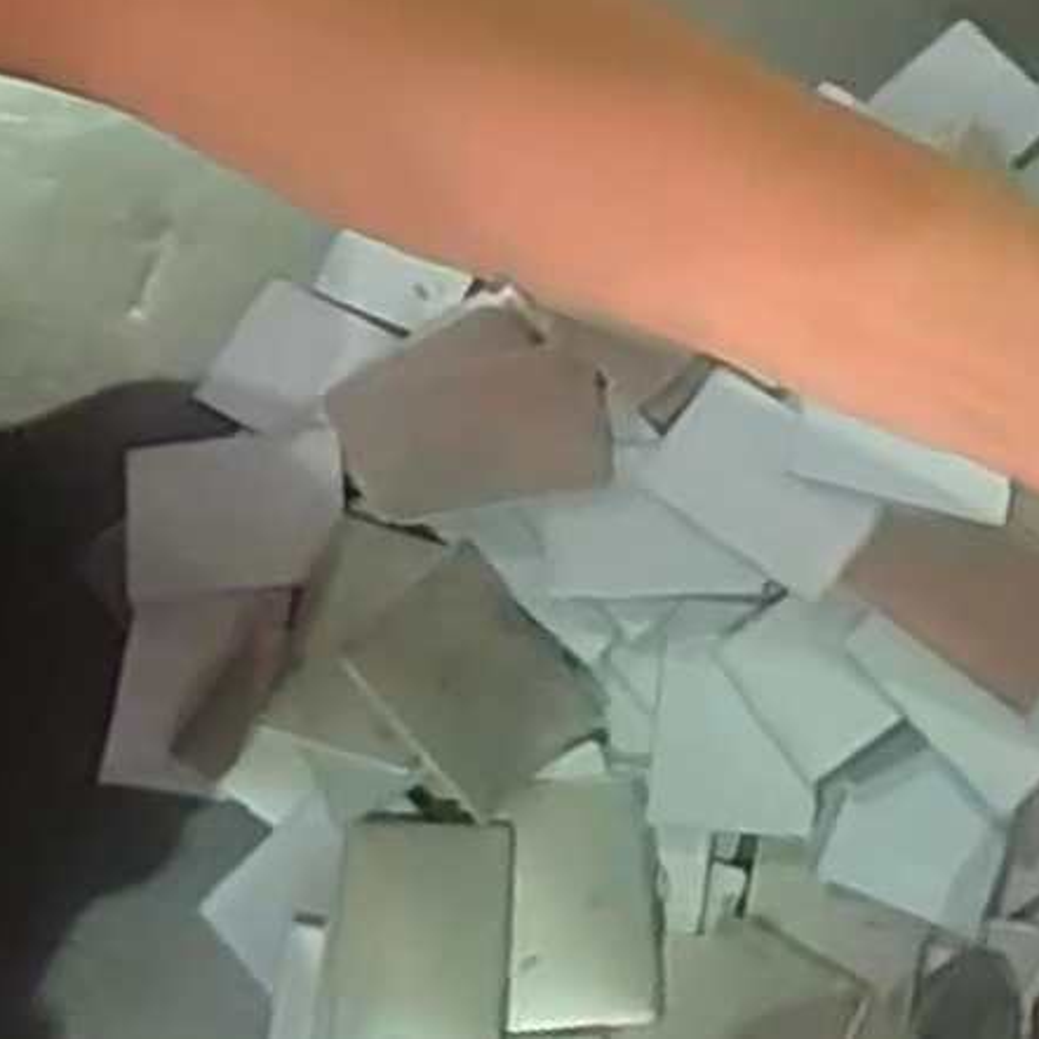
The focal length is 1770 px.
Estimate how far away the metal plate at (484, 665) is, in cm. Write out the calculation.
Edge pixels: (397, 595), (542, 770)
True size ≈ 4.8 cm
Size in the image = √((542 − 397)² + (770 − 595)²) = 227 px
Distance = focal length × true size ÷ size in the image = 1770 × 4.8 ÷ 227 = 37.4 cm
